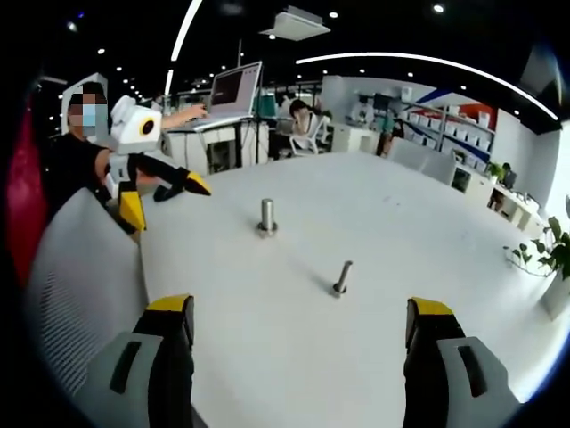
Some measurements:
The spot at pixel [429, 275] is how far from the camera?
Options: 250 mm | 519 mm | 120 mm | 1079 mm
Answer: 250 mm
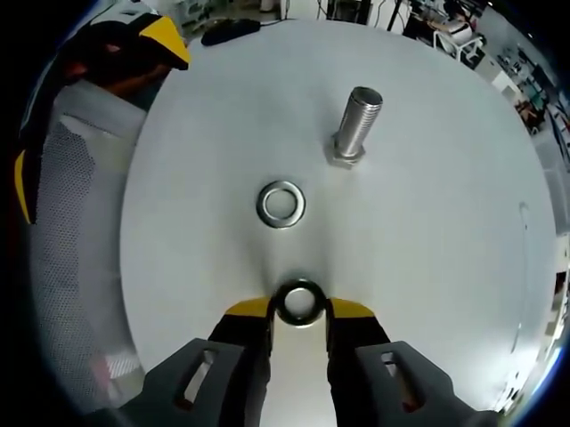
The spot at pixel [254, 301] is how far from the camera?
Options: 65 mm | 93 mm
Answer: 93 mm
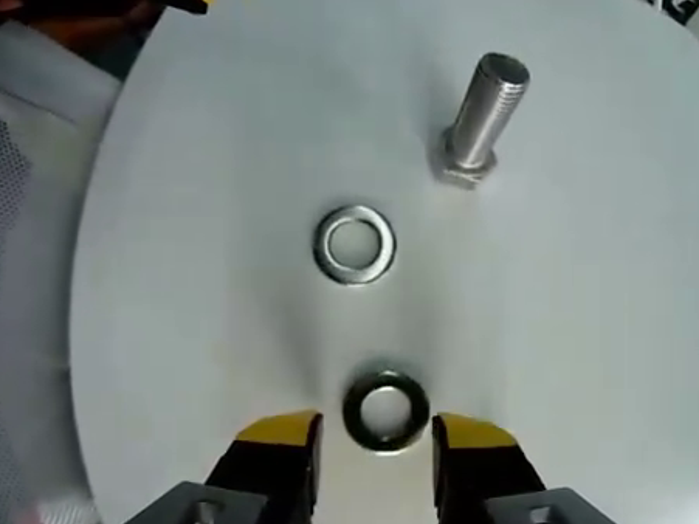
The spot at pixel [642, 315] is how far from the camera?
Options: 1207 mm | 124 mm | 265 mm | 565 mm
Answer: 124 mm
